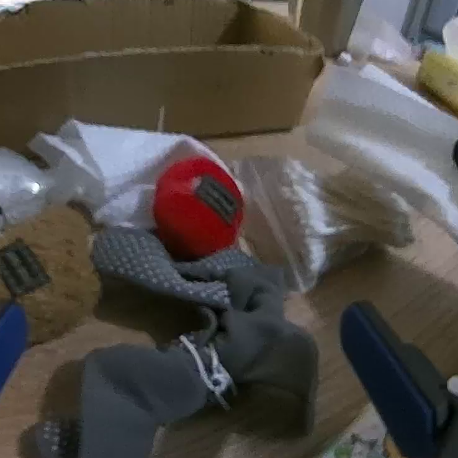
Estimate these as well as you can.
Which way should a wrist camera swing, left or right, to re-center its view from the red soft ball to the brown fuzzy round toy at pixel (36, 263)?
left
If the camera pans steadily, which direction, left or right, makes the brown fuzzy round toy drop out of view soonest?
right
